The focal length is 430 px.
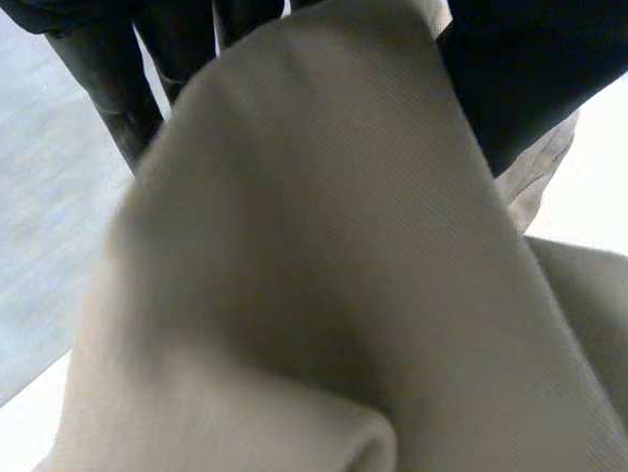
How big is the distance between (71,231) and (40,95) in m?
0.184

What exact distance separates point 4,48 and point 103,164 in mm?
176

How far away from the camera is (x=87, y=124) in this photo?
58.5cm

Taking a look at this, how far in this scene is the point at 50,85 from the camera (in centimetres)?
55.8

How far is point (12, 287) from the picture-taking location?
57.9 centimetres

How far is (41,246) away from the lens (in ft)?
1.922

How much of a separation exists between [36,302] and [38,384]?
0.371 ft

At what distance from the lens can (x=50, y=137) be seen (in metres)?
0.568

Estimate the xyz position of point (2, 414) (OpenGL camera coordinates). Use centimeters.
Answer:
(-42.7, -24.5, -57.0)

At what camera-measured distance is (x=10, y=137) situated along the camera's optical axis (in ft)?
1.801

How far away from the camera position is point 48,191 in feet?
1.898

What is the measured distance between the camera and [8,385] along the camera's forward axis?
597 millimetres

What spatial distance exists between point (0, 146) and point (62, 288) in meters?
0.206

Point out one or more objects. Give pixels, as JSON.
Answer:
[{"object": "tan cloth", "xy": [319, 308]}]

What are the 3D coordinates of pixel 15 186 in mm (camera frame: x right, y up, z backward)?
(-397, 66, -561)
